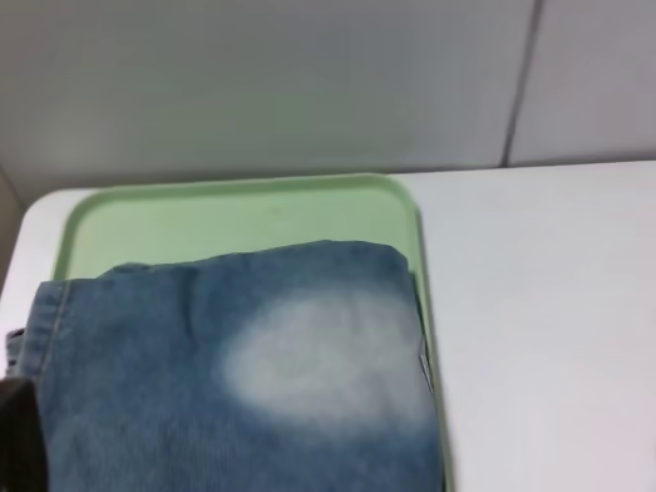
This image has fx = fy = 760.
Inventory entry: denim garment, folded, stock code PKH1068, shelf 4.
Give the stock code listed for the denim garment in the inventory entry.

The stock code is PKH1068.

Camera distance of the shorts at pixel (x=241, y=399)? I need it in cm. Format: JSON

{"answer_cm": 45.2}

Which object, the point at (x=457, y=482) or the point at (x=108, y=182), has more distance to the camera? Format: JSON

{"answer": "point at (x=108, y=182)"}

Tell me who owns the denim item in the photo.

I can't tell who owns it from the photo.

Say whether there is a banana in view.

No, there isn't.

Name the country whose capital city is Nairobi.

Nairobi is the capital of Kenya.

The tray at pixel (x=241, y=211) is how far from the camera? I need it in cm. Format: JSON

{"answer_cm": 59.2}

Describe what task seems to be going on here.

It looks like a denim garment is being folded or handled on a green board or tray.

